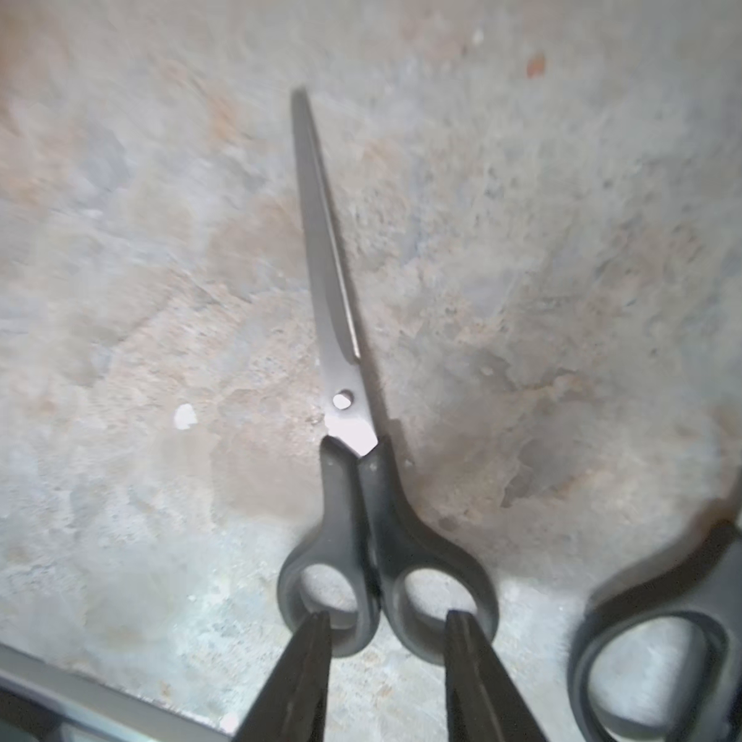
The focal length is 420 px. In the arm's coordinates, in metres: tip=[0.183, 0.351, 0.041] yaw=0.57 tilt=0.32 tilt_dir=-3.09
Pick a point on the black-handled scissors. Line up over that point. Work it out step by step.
Black-handled scissors: at (373, 539)
Where the gripper would land: (411, 567)
Gap right in the picture ≈ -0.011 m
Gap up in the picture ≈ 0.005 m
Picture right, in the arm's axes = (cos(yaw), sin(yaw)) = (cos(0.57), sin(0.57)) = (0.842, 0.540)
Picture up, in the arm's axes = (-sin(yaw), cos(yaw)) = (-0.540, 0.842)
Move = gap right × picture right + gap up × picture up = -0.011 × (0.842, 0.540) + 0.005 × (-0.540, 0.842) = (-0.012, -0.002) m
New position = tip + move = (0.183, 0.351) + (-0.012, -0.002) = (0.171, 0.349) m
Length of the move = √((-0.012)² + (-0.002)²) = 0.012 m
Lined up before moving (within 0.02 m)? 0.012 < 0.02, so yes
